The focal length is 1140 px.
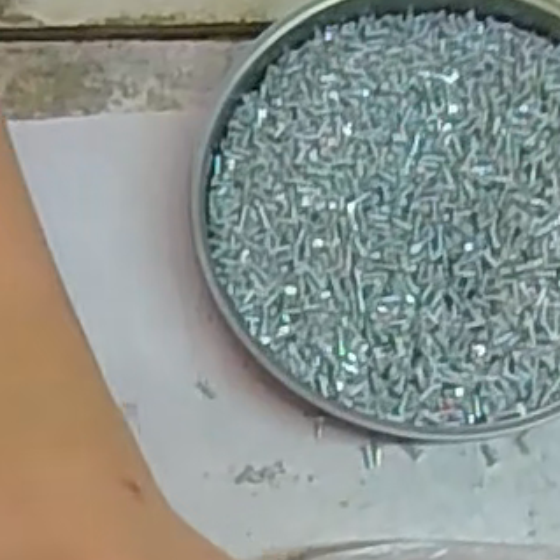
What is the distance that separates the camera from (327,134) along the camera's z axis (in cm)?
33.4

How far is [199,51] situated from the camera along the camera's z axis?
36.4cm

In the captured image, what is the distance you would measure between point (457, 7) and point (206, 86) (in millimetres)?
79

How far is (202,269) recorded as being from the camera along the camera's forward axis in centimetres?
32.7

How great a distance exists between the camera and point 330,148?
1.093 ft

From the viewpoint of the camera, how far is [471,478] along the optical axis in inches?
12.61

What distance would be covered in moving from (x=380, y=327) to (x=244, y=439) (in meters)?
0.05

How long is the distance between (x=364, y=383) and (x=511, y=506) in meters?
0.06

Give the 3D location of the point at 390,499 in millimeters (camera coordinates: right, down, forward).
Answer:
(31, 62, 318)

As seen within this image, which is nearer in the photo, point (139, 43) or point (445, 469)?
point (445, 469)

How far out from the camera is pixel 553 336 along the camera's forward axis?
31.9 centimetres

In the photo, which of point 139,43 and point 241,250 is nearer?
point 241,250

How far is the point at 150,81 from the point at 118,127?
0.058 ft

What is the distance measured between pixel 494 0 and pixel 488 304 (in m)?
0.09

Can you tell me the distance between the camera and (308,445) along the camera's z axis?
1.062 feet

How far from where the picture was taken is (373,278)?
0.33 meters

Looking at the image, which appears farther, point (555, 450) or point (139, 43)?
point (139, 43)

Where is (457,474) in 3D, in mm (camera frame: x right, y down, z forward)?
(51, 55, 320)

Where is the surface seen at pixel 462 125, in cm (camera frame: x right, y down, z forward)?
(5.4, -4.5, 34.2)

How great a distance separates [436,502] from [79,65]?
17.4 cm

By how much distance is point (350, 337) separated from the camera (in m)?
0.32
